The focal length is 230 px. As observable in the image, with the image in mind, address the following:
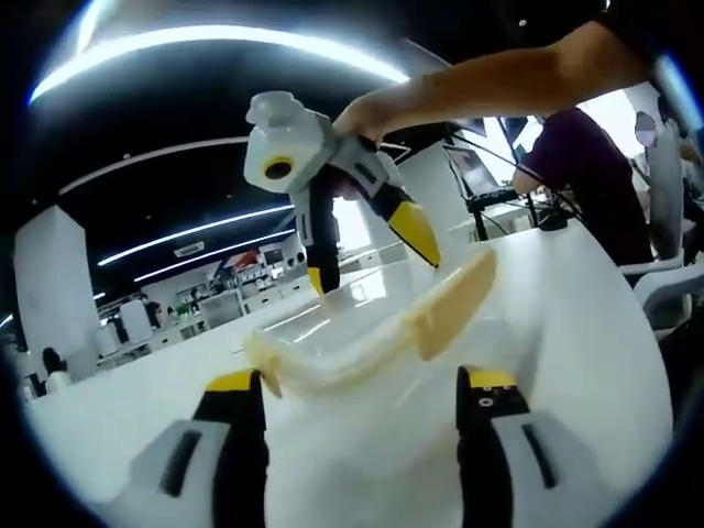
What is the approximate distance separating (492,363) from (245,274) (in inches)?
220.75

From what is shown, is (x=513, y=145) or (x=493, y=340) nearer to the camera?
(x=493, y=340)

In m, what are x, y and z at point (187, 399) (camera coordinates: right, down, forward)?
(-0.235, 0.192, 0.215)

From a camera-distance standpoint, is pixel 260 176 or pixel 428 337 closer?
pixel 428 337

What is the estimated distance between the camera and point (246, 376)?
8.9 centimetres

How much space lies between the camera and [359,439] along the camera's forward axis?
0.12m

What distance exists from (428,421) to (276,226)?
19.963ft

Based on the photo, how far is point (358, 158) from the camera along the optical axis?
175 mm

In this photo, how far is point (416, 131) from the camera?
167.40 inches

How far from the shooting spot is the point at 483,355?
15.6 cm

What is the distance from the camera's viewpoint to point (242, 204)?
13.728ft

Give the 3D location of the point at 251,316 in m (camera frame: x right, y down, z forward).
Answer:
(-0.419, 0.215, 0.840)

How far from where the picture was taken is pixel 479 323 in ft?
0.69

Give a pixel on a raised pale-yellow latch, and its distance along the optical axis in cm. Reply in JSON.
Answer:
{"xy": [453, 304], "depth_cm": 10.4}

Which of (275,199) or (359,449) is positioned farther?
(275,199)

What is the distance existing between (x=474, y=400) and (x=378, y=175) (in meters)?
0.16

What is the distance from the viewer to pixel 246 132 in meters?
2.35

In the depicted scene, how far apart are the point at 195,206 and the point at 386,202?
4346mm
